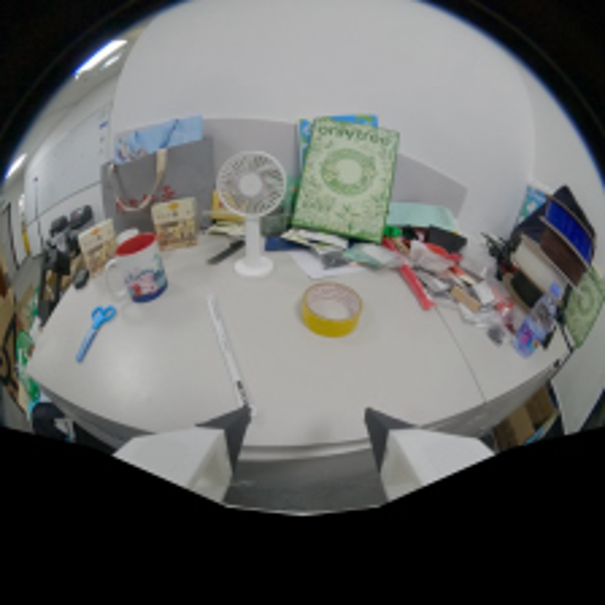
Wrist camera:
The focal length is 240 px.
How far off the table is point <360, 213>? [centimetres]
Its height is 8.4 cm.
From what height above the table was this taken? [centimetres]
The camera is at 23.2 cm.
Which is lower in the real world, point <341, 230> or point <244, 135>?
Point <341, 230> is lower.
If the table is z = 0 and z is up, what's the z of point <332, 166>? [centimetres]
It's 17.5 cm up.
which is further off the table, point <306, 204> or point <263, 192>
Point <263, 192> is higher.
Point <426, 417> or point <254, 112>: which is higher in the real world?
It's point <254, 112>.
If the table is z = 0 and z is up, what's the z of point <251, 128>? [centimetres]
Its height is 26.5 cm.
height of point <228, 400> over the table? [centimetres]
Its height is 0.0 cm.
